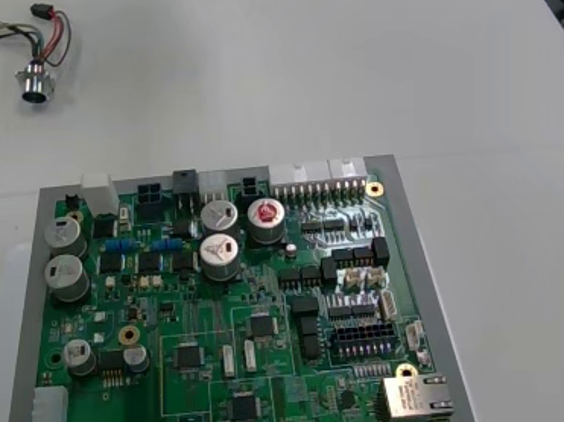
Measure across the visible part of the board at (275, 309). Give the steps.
Actual size ≈ 17.3 cm
Endpoints: (42, 331), (414, 297)
Size in the image = √((414 - 42)² + (331 - 297)²) = 374 px
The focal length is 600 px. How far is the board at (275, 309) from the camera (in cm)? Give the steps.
Distance from the camera = focal length · actual size / size in the image = 600 · 17.3 / 374 = 27.8 cm
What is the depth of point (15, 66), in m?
0.619
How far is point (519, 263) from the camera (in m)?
0.441
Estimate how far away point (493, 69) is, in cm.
57.2
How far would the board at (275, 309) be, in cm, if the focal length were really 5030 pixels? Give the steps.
Distance from the camera = focal length · actual size / size in the image = 5030 · 17.3 / 374 = 232.7 cm
